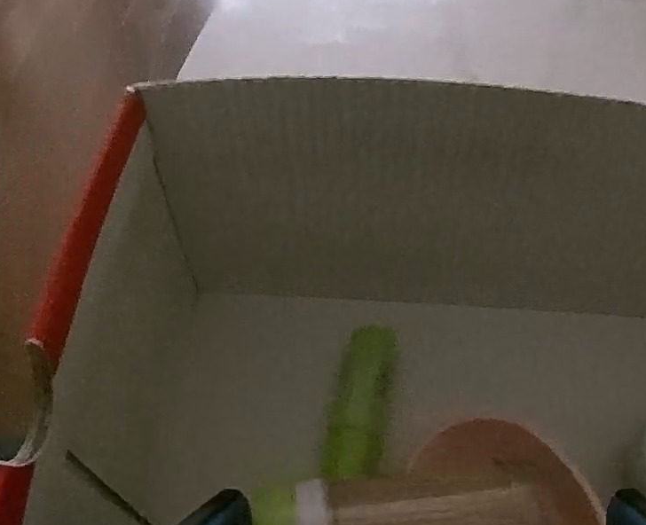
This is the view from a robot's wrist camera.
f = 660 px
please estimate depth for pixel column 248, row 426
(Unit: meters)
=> approx. 0.242 m
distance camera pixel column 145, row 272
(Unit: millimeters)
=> approx. 210 mm
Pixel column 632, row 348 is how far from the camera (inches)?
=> approx. 9.8 in
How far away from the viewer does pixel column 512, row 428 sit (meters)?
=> approx. 0.192 m
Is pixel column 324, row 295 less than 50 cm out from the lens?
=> yes
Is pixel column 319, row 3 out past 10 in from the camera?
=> yes
